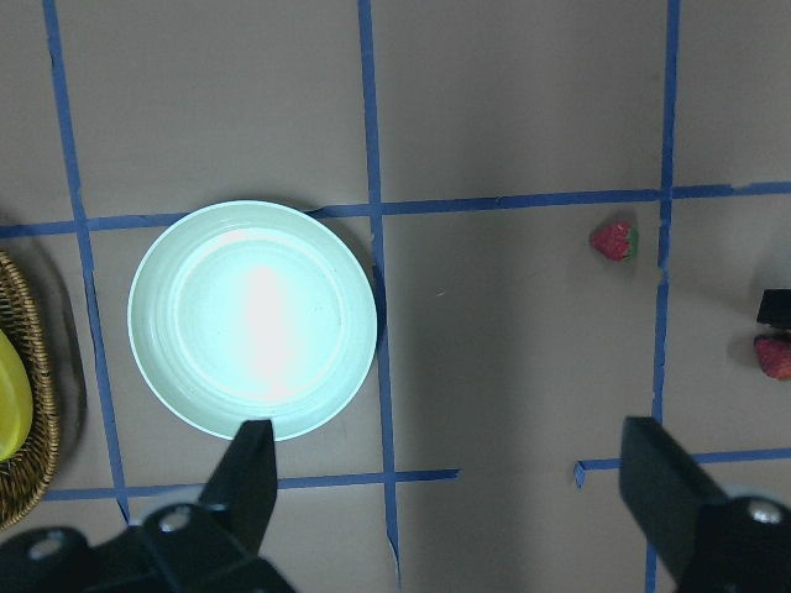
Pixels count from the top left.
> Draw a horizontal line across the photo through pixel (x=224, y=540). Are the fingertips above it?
Yes.
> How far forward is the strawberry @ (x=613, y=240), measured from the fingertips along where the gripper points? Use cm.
It's 30.8 centimeters.
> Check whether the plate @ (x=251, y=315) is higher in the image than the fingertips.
Yes.
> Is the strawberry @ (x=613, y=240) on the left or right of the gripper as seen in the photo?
The answer is right.
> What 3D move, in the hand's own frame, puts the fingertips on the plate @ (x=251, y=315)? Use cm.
You'd move 14.6 centimeters left, 4.5 centimeters down and 31.3 centimeters forward.
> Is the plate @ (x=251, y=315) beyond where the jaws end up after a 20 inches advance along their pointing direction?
No
